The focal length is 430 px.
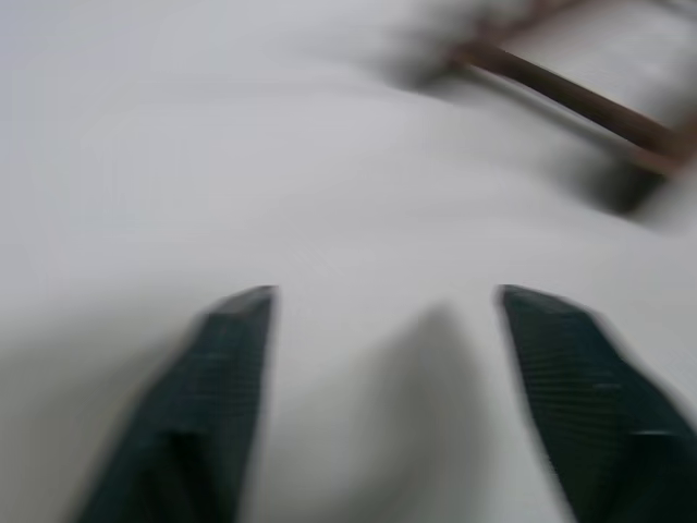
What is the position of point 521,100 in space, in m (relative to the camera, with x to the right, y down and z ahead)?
(0.081, -0.078, 0.203)

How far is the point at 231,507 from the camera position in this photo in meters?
0.069

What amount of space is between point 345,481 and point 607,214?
0.429ft

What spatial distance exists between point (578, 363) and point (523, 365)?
0.88 inches

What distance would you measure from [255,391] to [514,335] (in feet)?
0.190

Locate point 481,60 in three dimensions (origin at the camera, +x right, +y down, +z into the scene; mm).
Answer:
(60, -93, 194)

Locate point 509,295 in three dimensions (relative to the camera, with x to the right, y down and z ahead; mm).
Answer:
(38, 8, 102)

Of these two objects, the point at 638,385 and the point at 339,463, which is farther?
the point at 339,463

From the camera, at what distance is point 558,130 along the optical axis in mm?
188

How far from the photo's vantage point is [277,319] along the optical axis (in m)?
0.120

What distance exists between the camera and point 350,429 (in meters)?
0.104

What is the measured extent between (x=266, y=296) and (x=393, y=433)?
0.148ft

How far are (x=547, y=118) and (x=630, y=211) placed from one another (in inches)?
2.43

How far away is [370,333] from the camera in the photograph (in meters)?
0.122

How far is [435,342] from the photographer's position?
0.395 feet

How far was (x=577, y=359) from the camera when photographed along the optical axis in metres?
0.070

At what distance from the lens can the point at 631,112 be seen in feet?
0.558

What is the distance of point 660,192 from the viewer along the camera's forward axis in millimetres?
150

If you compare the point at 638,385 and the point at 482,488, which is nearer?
the point at 638,385

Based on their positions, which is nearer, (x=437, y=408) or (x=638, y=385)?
(x=638, y=385)

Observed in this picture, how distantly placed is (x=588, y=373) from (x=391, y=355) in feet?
0.190
